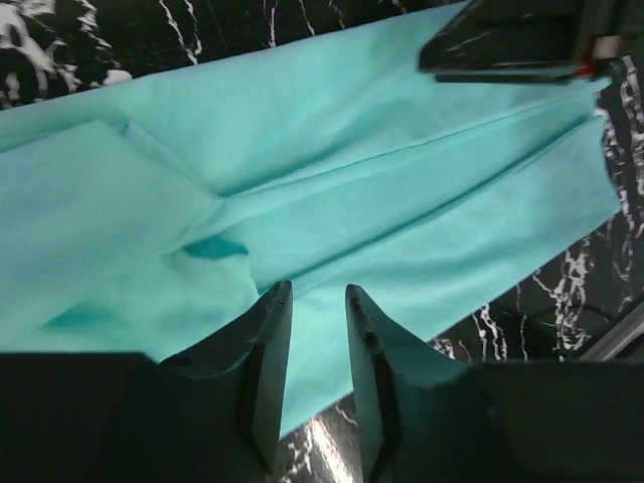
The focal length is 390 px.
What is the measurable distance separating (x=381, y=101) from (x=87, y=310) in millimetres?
220

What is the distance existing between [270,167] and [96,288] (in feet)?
0.38

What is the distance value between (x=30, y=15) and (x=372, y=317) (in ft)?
0.70

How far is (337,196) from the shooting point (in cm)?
25.8

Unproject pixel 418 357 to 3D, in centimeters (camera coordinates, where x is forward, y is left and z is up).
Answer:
(8.2, -2.0, -2.3)

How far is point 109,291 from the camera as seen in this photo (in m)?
0.21

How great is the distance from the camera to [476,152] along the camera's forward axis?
1.030 feet

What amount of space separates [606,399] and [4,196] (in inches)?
8.95

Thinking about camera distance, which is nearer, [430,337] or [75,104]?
[75,104]

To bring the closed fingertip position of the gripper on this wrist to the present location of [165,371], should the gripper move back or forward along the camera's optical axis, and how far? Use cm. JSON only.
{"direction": "back", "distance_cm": 10.9}

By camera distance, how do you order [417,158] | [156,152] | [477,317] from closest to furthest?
1. [156,152]
2. [417,158]
3. [477,317]

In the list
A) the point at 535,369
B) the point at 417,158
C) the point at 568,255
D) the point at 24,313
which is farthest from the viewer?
the point at 568,255

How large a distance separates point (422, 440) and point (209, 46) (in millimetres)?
232

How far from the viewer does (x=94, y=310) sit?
0.21 metres

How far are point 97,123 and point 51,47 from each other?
2.18 inches

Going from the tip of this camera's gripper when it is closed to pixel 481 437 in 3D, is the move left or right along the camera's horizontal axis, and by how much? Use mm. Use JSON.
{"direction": "right", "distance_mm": 16}

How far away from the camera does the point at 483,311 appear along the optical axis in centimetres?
35.4

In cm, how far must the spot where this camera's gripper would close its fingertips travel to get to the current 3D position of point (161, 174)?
10.9

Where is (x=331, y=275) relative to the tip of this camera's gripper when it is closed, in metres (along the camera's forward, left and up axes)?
(0.118, -0.007, -0.001)

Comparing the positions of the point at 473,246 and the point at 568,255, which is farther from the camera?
the point at 568,255

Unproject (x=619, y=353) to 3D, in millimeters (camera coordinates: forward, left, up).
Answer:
(473, -361, -132)

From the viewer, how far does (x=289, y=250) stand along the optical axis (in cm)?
25.1

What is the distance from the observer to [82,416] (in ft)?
0.10

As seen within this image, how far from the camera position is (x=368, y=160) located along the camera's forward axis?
263 mm

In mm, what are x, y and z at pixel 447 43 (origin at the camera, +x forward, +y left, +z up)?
(204, -65, 106)

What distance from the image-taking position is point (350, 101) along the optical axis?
0.26 m

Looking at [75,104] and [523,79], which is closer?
[75,104]
